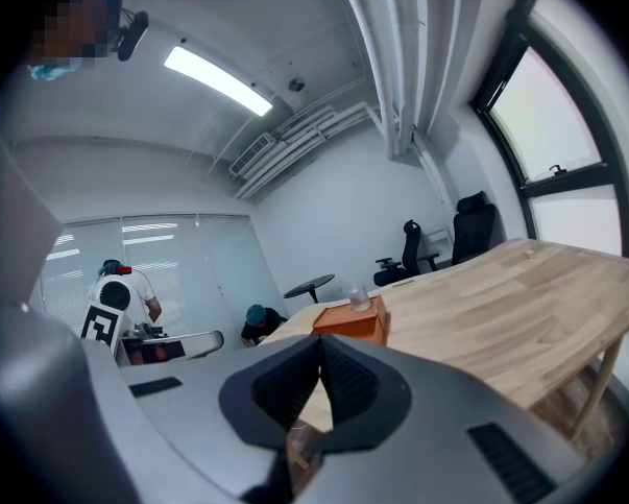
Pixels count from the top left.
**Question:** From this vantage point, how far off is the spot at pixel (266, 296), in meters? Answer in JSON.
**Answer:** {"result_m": 2.69}

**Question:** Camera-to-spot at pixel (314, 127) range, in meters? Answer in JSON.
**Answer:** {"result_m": 1.96}

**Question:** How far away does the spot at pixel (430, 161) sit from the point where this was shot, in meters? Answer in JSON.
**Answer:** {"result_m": 1.43}

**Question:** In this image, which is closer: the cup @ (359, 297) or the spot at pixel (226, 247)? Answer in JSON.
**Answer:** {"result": "cup @ (359, 297)"}

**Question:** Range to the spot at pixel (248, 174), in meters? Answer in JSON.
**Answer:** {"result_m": 2.48}

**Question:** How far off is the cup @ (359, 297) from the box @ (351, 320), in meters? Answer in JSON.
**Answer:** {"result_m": 0.08}

